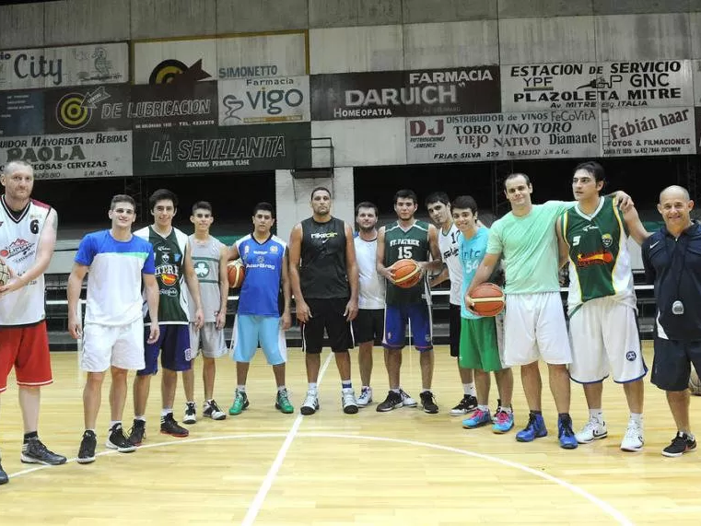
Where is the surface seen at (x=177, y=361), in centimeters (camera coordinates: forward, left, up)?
(440, 130, -74)

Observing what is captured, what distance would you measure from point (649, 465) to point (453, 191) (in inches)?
535

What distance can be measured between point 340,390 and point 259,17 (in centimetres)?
1095

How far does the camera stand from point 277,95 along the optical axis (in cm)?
1401

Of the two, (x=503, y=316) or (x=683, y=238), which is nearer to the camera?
(x=683, y=238)

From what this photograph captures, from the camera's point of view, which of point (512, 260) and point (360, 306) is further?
point (360, 306)

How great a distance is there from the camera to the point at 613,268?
3.84 meters

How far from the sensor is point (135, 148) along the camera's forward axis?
1414 cm

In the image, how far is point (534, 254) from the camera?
13.4ft

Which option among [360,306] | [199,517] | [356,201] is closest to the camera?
[199,517]

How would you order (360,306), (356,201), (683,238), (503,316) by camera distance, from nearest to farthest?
(683,238)
(503,316)
(360,306)
(356,201)

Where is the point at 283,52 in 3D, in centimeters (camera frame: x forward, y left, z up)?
(1408, 160, 499)

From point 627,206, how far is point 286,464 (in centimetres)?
267

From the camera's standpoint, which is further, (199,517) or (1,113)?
(1,113)

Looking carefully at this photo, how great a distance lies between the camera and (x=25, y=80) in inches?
558

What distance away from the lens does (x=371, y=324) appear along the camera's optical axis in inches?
208

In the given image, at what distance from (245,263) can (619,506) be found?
3.40 metres

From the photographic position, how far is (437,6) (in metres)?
14.1

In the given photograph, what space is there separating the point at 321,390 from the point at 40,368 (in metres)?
3.22

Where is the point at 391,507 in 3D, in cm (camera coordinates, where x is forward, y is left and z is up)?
(287, -19, -117)

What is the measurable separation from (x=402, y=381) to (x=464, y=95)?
29.9ft

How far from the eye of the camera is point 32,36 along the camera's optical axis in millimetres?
14220

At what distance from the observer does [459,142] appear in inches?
553
